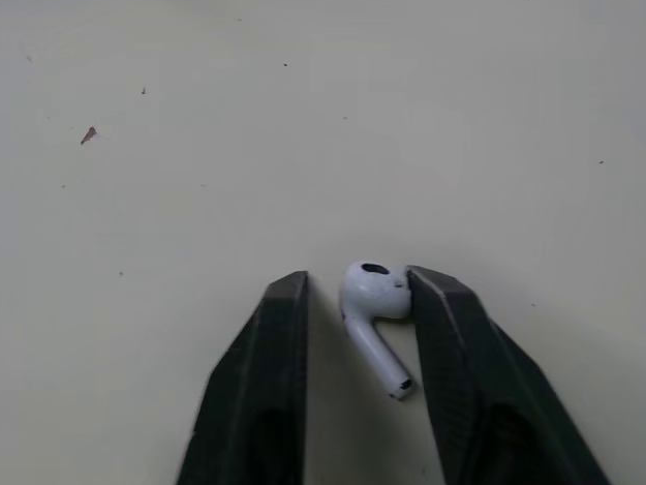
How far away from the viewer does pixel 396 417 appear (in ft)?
0.292

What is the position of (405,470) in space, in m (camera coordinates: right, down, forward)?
(0.017, 0.048, 0.084)

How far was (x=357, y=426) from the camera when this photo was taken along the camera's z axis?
0.089 meters

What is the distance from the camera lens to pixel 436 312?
0.076m

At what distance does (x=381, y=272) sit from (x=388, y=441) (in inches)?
1.47

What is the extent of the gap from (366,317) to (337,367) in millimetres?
13

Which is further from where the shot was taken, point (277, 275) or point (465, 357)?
point (277, 275)

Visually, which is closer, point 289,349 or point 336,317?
point 289,349

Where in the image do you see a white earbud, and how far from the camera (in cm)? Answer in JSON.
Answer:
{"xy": [375, 304], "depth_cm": 9.2}

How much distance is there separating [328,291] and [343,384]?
2.2cm

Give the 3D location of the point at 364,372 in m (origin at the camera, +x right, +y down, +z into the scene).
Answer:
(0.010, 0.030, 0.094)

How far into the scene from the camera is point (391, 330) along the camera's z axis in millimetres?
96

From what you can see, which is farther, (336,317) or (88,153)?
(88,153)

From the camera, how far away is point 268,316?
7.4cm

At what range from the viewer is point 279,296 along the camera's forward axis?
0.078 meters

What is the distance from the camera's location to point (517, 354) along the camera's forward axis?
6.7 cm

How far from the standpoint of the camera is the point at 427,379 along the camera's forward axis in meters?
0.078
